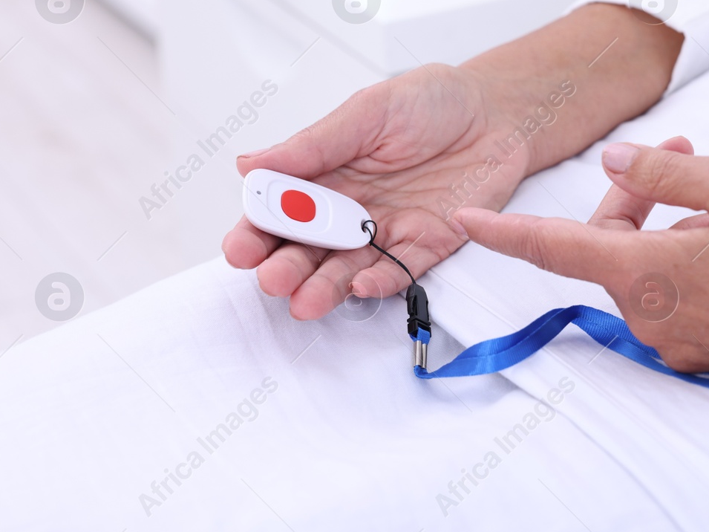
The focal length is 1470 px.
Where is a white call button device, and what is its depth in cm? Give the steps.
Position in the image: (303, 212)
Endpoints: (242, 189), (368, 235)
Size in pixels = sqrt((368 - 242)^2 + (235 - 189)^2) = 134 px
Actual size ≈ 5.4 cm
Distance = focal length * actual size / size in pixels = 1470 * 5.4 / 134 = 59.2 cm
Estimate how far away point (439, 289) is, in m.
0.596
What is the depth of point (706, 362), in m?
0.551
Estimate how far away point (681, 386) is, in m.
0.548
